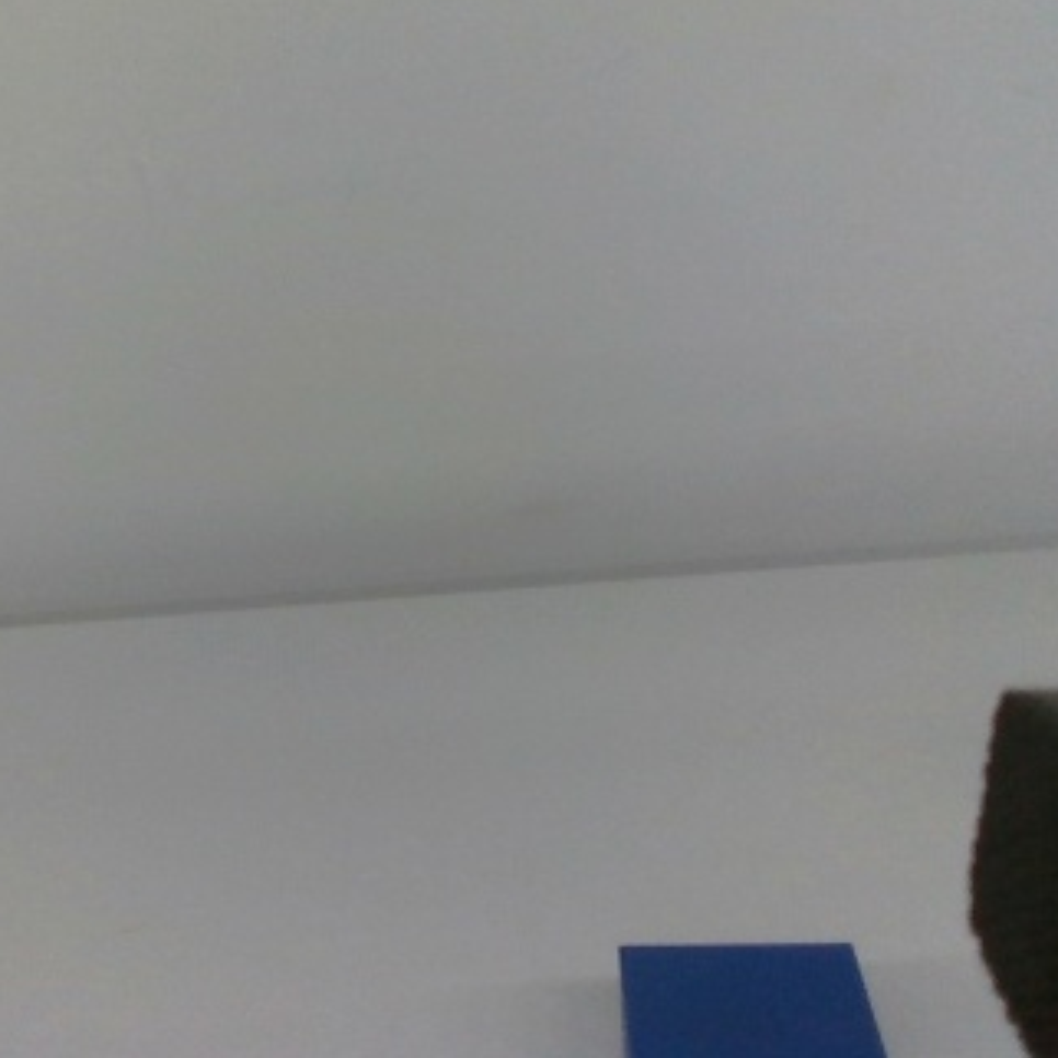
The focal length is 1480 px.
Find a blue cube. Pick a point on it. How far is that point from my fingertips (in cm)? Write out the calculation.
Where the fingertips would meet: pixel (414, 831), depth: about 11.9 cm
Blue cube: pixel (747, 1003), depth: about 32.0 cm
Ahead = object depth - fingertip depth = 32.0 - 11.9 = 20.1 cm
Right of the fingertips: about 7.8 cm
Down from the fingertips: about 8.5 cm
Total distance = sqrt(ahead^2 + right^2 + down^2) = sqrt(20.1^2 + 7.8^2 + 8.5^2) = 23.2 cm
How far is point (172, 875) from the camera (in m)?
0.451
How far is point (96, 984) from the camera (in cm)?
41.0
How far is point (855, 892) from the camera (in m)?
0.419
